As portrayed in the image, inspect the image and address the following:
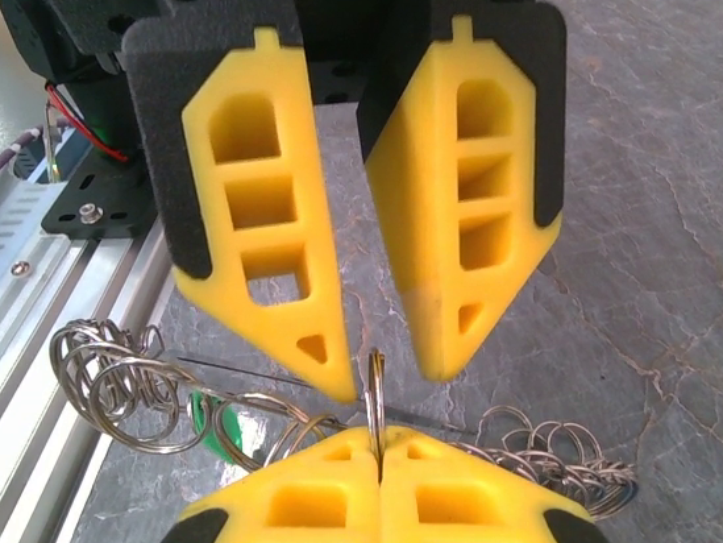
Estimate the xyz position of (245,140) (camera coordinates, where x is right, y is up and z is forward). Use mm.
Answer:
(-20, 22, 88)

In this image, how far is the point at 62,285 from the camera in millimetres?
306

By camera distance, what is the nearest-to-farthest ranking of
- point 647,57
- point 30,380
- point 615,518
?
point 615,518, point 30,380, point 647,57

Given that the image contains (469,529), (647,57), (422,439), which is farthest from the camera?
(647,57)

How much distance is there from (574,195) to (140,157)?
0.948 feet

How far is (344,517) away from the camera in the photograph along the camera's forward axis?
2.88 inches

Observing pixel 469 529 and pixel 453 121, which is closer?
pixel 469 529

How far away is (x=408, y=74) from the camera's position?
0.10 m

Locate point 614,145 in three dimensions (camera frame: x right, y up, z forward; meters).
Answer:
(0.165, 0.082, 0.325)

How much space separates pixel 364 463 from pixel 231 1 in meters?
0.07

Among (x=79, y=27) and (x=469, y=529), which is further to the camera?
(x=79, y=27)

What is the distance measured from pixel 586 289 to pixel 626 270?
0.99 inches

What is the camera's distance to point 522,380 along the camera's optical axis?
229mm

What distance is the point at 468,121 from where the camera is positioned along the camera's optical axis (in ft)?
0.32

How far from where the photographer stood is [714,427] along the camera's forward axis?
0.666 feet

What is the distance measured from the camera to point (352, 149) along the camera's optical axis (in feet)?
1.17

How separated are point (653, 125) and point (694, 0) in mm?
208

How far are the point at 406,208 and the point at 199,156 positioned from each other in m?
0.04

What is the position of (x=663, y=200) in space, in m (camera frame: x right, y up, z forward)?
(0.175, 0.041, 0.288)

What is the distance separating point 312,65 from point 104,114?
0.27 meters

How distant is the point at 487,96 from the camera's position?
0.301ft

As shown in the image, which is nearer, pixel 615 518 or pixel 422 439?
pixel 422 439

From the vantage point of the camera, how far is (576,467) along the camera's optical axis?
0.651ft
